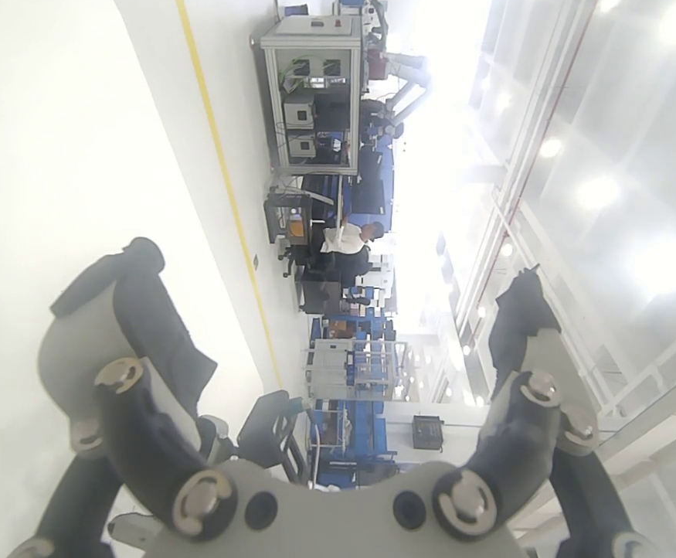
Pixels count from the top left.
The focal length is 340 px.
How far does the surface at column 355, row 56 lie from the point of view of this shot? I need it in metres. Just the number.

2.869

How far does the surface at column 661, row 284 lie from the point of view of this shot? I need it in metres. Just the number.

4.803

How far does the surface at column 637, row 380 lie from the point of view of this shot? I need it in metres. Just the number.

5.371

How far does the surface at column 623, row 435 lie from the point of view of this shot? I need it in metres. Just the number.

5.404

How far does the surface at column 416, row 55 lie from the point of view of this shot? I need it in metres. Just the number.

3.441

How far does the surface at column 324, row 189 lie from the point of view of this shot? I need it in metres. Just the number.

3.691

